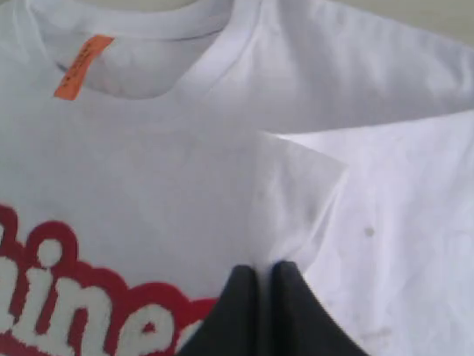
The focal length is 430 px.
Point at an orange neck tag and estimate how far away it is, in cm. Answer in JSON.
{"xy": [70, 84], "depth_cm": 29.6}
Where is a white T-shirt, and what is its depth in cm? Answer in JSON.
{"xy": [435, 126], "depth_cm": 22.3}
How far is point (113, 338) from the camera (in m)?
0.247
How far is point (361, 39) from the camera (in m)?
0.251
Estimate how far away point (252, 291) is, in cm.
9.9
